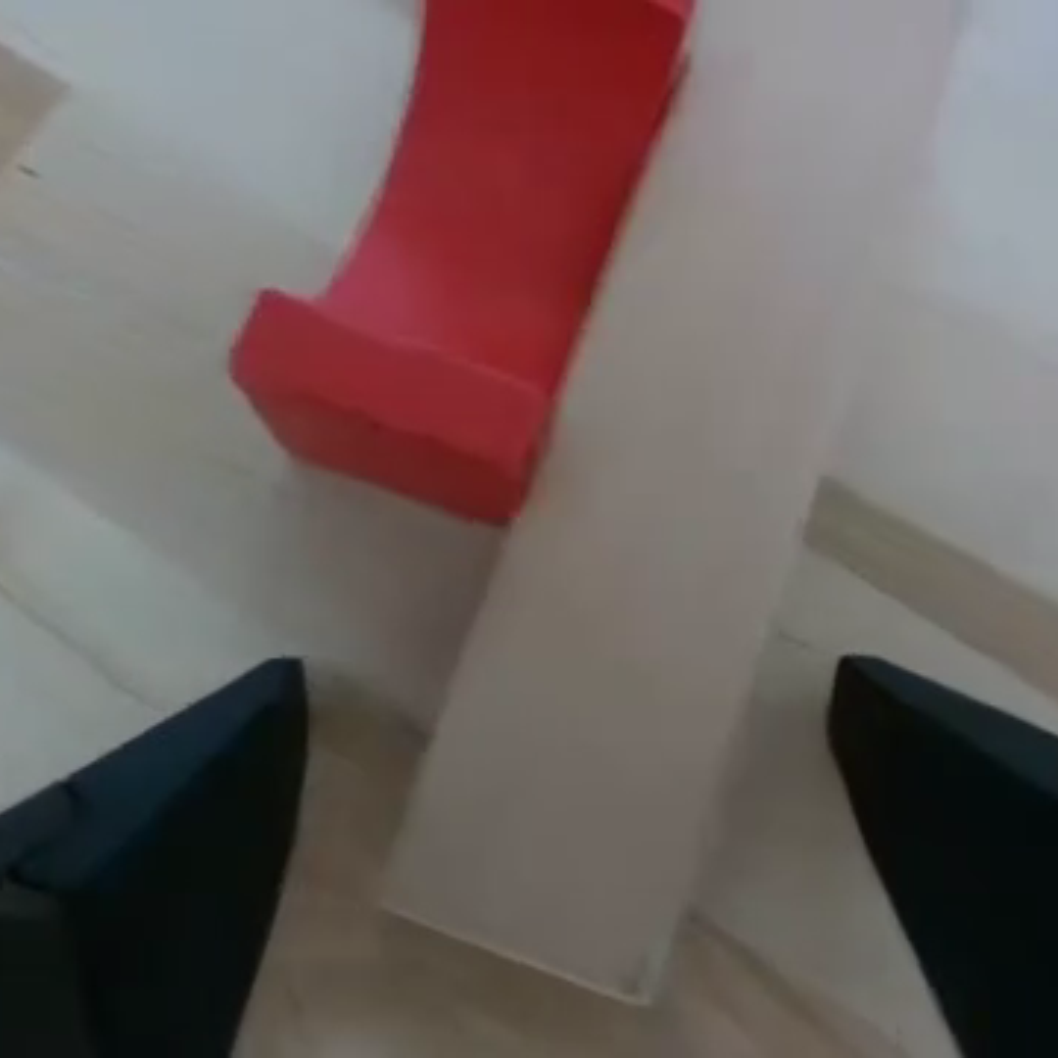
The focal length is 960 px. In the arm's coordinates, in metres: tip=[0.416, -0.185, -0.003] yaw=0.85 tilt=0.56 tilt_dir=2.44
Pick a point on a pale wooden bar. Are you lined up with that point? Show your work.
Pale wooden bar: pixel (665, 559)
Spot straight below the gripper: (570, 705)
Offset right in the image ≈ 0.009 m
Offset up in the image ≈ 0.014 m
Image right, in the arm's axes = (cos(yaw), sin(yaw)) = (cos(0.85), sin(0.85)) = (0.660, 0.751)
Image up, in the arm's axes = (-sin(yaw), cos(yaw)) = (-0.751, 0.660)
Move = offset right × image right + offset up × image up = 0.009 × (0.660, 0.751) + 0.014 × (-0.751, 0.660) = (-0.005, 0.016) m
New position = tip + move = (0.416, -0.185) + (-0.005, 0.016) = (0.411, -0.169) m
Distance to move = √((-0.005)² + 0.016²) = 0.017 m
Lined up (within 0.02 m)? 0.017 < 0.02, so yes
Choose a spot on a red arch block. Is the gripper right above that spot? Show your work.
Red arch block: pixel (489, 251)
Spot straight below the gripper: (570, 705)
Offset right in the image ≈ -0.009 m
Offset up in the image ≈ 0.047 m
Image right, in the arm's axes = (cos(yaw), sin(yaw)) = (cos(0.85), sin(0.85)) = (0.660, 0.751)
Image up, in the arm's axes = (-sin(yaw), cos(yaw)) = (-0.751, 0.660)
Move = offset right × image right + offset up × image up = -0.009 × (0.660, 0.751) + 0.047 × (-0.751, 0.660) = (-0.041, 0.024) m
New position = tip + move = (0.416, -0.185) + (-0.041, 0.024) = (0.375, -0.161) m
Distance to move = √((-0.041)² + 0.024²) = 0.048 m
Lined up (within 0.02 m)? 0.048 ≥ 0.02, so no
